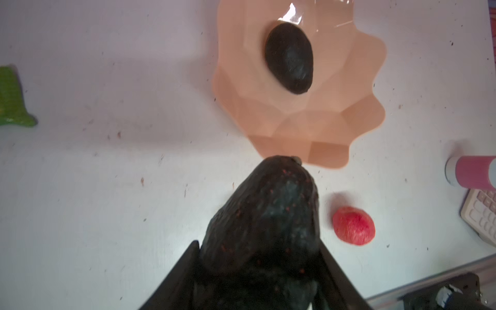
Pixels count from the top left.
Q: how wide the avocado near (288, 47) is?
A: About 6.7 centimeters.
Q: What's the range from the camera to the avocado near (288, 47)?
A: About 23.3 centimeters.
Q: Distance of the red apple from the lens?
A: About 25.4 centimeters.
